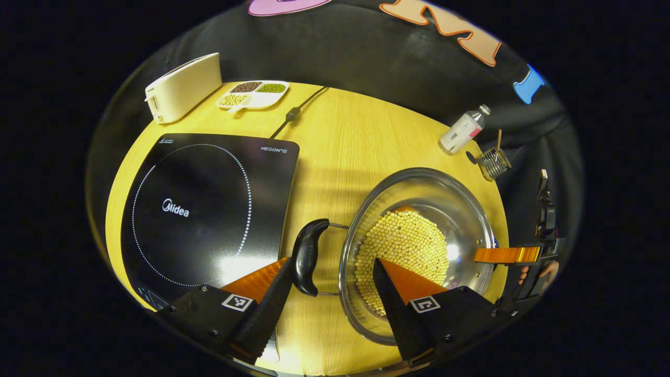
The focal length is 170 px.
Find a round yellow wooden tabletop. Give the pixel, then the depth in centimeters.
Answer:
[356,136], 29.4 centimeters

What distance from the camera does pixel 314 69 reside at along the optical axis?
335 mm

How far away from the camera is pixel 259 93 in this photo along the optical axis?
11.48 inches

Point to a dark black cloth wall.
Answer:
(366,57)

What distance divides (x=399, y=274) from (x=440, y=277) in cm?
16.0

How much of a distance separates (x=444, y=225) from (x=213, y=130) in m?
0.458

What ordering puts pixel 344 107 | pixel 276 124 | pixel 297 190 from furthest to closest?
pixel 344 107, pixel 276 124, pixel 297 190

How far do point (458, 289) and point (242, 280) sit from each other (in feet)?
0.456

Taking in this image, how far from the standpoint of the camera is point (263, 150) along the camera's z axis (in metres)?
0.181

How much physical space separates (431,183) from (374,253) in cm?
12.9

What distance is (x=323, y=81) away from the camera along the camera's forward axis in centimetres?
37.5

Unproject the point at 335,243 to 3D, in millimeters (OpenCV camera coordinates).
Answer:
(-1, 73, 197)

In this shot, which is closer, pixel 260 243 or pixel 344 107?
pixel 260 243

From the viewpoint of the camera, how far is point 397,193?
19.9 cm

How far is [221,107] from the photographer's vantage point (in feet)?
0.886

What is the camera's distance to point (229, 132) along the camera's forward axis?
0.811 feet

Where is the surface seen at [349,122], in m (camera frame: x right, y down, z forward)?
(0.028, -0.158, 0.312)

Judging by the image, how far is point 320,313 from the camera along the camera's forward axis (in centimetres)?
14.9

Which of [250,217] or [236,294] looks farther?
[250,217]
